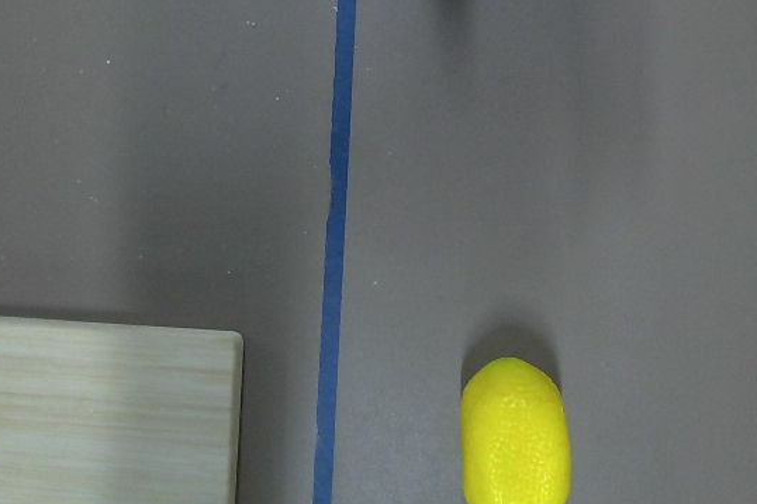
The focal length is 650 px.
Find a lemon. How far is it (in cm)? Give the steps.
Location: (517, 448)
Edge pixels: (463, 448), (569, 448)
Span in the image = 569 - 463 = 106 px
Physical span ≈ 5.0 cm
Depth = focal length × physical span / span in the image = 650 × 5.0 / 106 = 30.7 cm
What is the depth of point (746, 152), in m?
0.347
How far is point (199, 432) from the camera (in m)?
0.335
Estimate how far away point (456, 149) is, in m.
0.347
